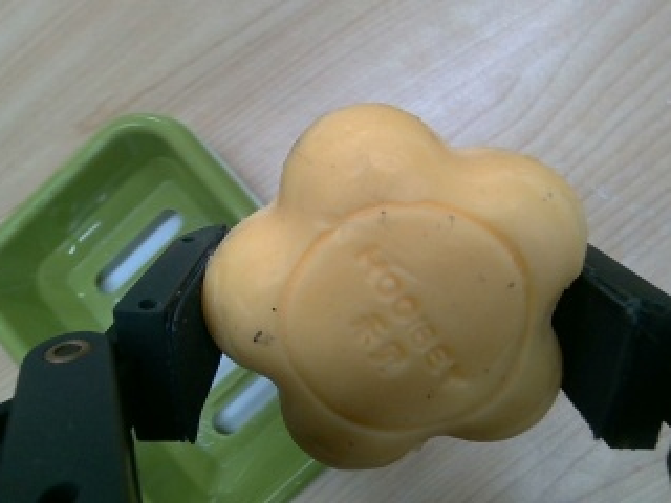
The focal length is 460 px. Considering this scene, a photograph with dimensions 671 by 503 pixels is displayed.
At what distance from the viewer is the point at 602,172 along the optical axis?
170mm

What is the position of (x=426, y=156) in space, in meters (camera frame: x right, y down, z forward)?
(0.012, -0.013, 0.062)

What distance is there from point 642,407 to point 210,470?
0.469ft

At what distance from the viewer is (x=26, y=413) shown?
54 millimetres

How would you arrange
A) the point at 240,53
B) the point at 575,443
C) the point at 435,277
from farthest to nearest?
the point at 240,53 → the point at 575,443 → the point at 435,277

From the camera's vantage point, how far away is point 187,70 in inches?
7.38

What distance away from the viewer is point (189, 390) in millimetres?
73

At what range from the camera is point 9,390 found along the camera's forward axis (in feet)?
0.61

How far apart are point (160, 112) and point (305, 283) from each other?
0.510 ft

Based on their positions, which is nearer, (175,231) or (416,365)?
(416,365)

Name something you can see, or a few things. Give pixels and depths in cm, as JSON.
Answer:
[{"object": "orange flower-shaped soap", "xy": [393, 286], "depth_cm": 6.1}, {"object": "green soap dish", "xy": [82, 252], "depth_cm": 17.2}, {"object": "wooden table", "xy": [621, 116], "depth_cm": 17.0}]

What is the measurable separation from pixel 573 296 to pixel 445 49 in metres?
0.13

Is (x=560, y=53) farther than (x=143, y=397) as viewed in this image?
Yes

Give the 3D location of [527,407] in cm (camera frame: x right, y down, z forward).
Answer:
(2.9, 2.3, 6.8)

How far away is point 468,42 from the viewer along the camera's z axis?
0.18m

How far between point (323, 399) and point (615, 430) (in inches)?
1.75

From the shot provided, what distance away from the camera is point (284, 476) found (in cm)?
14.3

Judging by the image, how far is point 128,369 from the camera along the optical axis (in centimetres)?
6.8
